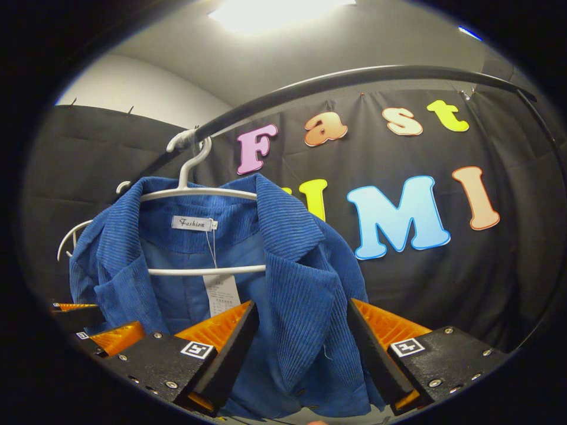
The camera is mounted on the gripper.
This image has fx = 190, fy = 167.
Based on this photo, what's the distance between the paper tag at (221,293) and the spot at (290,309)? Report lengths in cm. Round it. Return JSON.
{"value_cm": 9}
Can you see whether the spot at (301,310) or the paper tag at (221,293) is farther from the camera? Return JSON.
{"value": "paper tag at (221,293)"}
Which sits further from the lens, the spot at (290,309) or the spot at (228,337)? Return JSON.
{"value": "spot at (290,309)"}
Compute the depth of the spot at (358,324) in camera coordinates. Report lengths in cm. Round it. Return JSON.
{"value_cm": 11}
